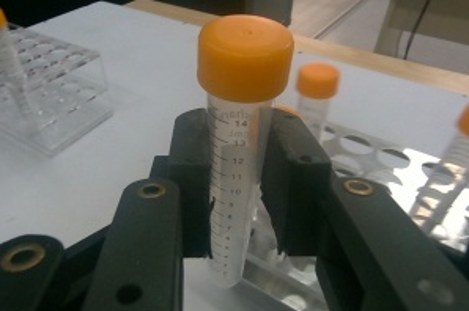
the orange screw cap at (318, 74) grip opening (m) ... 0.019
